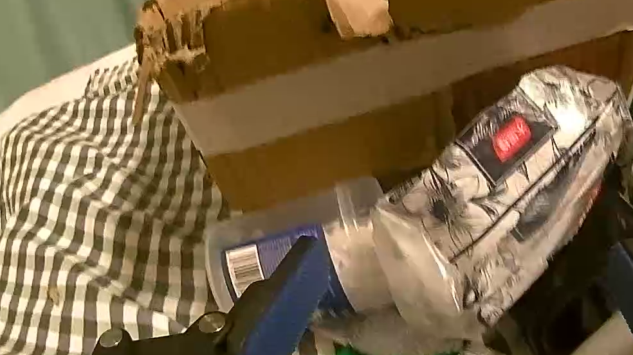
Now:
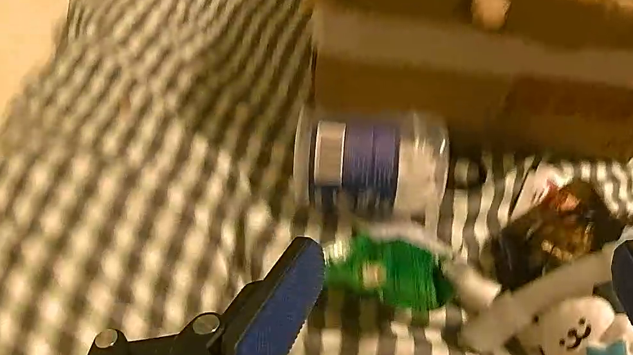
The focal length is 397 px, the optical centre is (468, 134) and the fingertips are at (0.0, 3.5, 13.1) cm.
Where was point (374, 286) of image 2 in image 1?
out of view
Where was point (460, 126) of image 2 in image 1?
[409, 176]
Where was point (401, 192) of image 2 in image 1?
[354, 294]
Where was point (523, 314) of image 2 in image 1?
out of view
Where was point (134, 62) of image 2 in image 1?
[56, 234]
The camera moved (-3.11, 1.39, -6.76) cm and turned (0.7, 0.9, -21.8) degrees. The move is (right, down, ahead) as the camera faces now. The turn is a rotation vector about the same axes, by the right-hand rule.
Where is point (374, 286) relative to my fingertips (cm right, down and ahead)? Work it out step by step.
Same point in image 1: out of view, so can't triangulate
Depth by eye ≈ 18.0 cm
Right of the camera ≈ -4.6 cm
Down from the camera ≈ 7.4 cm
From the fingertips = (right, down, depth) - fingertips = (-4.6, 7.4, 18.0) - (0.0, 3.5, 13.1) = (-4.6, 3.9, 4.9) cm
Between the fingers? no
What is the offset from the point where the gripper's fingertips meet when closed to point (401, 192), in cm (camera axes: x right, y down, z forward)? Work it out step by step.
Same point in image 1: (354, 294)
Lens distortion: too large to triangulate
Depth by eye ≈ 21.3 cm
Right of the camera = (x - centre x) × depth / focal length = (401 - 468) × 21.3 / 397 = -3.6 cm
Down from the camera = (y - centre y) × depth / focal length = (192 - 134) × 21.3 / 397 = 3.1 cm
From the fingertips = (right, down, depth) - fingertips = (-3.6, 3.1, 21.3) - (0.0, 3.5, 13.1) = (-3.6, -0.4, 8.2) cm
Between the fingers? no
